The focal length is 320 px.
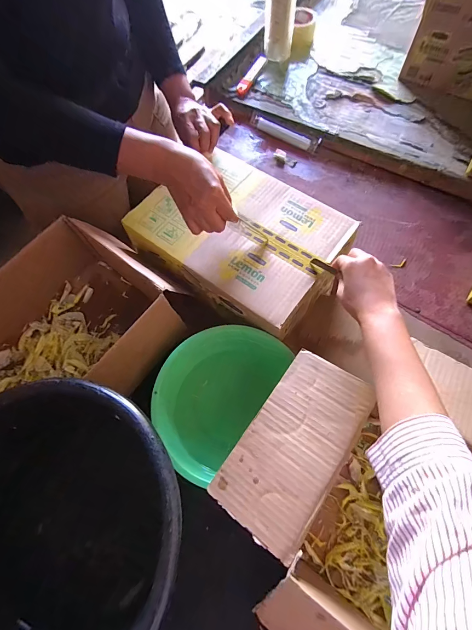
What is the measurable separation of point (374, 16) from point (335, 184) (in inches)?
25.60

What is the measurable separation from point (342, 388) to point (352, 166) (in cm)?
56.6

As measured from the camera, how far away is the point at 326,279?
1.599 feet

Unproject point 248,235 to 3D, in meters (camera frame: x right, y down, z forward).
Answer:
(0.021, -0.131, 0.524)

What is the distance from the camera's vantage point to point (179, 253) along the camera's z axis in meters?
0.516

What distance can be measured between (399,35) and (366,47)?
10.2cm

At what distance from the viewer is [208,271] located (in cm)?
49.5

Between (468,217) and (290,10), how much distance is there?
0.681 m

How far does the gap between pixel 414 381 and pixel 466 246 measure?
0.501m

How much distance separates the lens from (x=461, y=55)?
721mm

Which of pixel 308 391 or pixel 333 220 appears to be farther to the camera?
pixel 333 220

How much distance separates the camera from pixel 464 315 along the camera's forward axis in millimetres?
587

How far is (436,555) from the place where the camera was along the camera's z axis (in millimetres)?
212

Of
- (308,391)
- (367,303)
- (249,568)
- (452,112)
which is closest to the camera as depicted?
(367,303)

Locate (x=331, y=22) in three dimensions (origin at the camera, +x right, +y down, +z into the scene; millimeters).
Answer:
(287, -883, 952)

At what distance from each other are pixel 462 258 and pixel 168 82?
67.0 centimetres

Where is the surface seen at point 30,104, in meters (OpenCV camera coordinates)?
(-0.319, -0.327, 0.490)

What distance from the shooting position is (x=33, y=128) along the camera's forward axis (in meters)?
0.517

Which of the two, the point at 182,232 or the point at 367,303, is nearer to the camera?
the point at 367,303

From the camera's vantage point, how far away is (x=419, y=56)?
0.765m

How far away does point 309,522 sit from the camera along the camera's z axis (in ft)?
1.190

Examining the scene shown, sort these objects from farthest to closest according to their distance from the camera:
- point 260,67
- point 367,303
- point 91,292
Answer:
point 260,67, point 91,292, point 367,303

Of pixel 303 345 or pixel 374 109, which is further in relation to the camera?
pixel 374 109
